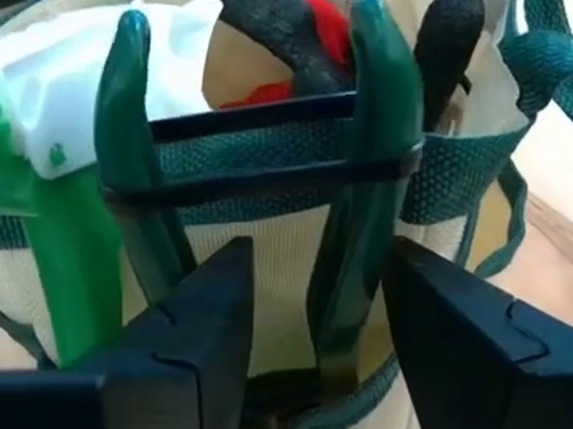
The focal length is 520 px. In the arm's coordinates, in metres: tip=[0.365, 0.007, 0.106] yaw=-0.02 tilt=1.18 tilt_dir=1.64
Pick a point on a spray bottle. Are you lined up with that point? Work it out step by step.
Spray bottle: pixel (10, 164)
Spot straight below the gripper: (328, 263)
Error right in the picture ≈ -0.042 m
Error up in the picture ≈ -0.010 m (as if seen from straight overhead; perspective puts the point's pixel above the landing spot)
Picture right, in the arm's axes = (cos(yaw), sin(yaw)) = (cos(-0.02), sin(-0.02)) = (1.000, -0.020)
Picture up, in the arm's axes = (-sin(yaw), cos(yaw)) = (0.020, 1.000)
Move = error right · picture right + error up · picture up = -0.042 · (1.000, -0.020) + (-0.010) · (0.020, 1.000) = (-0.042, -0.009) m
Target = tip + move = (0.365, 0.007) + (-0.042, -0.009) = (0.323, -0.002) m
Distance to move = √((-0.042)² + (-0.009)²) = 0.043 m
Lined up (within 0.02 m)? 0.043 ≥ 0.02, so no
